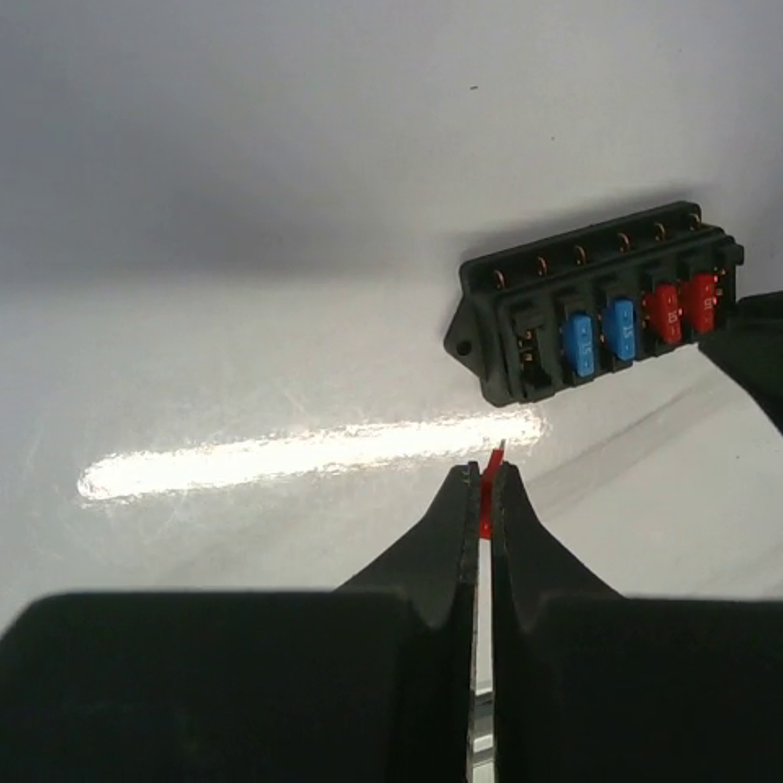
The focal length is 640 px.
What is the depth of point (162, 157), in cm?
17.0
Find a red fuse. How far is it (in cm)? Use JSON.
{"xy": [661, 302], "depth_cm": 21.4}
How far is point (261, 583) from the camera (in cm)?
22.6
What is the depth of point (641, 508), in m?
0.290
